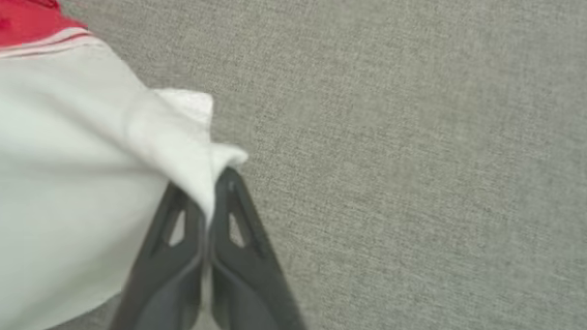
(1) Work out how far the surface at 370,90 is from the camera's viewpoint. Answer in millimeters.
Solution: 234 mm
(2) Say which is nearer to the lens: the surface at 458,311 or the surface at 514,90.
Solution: The surface at 458,311
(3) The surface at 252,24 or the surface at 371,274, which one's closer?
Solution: The surface at 371,274
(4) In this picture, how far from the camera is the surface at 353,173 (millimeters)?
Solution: 218 mm
